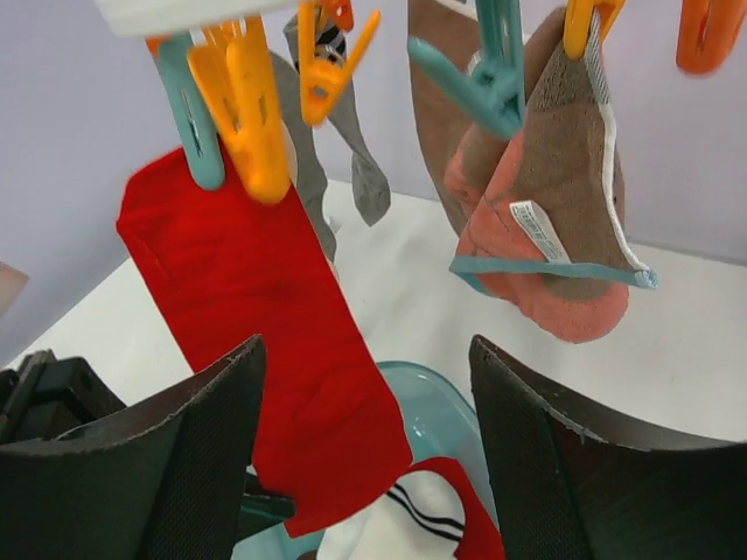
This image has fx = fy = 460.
Q: To set a sponge in the same half of the image as the teal clip, should the robot put it in the left or right half?
A: left
Q: Ranked by vertical place in the image, with rank 1 nearest the top edge, which of the red sock @ [257, 316] or the teal clip has the higher-numbered rank?
A: the red sock
Q: If you scatter-plot the objects' pixel coordinates on matplotlib's default y-up axes without inverting them, which of the red sock @ [257, 316] or the teal clip is plotted higher?
A: the red sock
